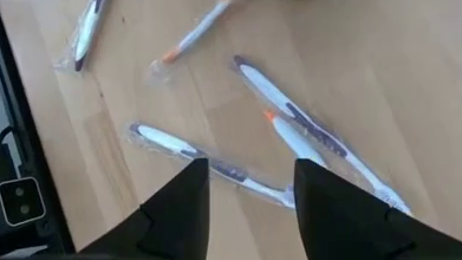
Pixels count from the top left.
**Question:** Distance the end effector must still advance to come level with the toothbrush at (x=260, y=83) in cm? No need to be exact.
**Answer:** 21

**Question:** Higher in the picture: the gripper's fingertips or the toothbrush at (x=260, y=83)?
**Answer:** the toothbrush at (x=260, y=83)

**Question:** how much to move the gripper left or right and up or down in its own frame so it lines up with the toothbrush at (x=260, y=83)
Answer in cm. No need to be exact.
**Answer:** right 2 / down 3

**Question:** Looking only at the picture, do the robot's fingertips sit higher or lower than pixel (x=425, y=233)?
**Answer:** higher

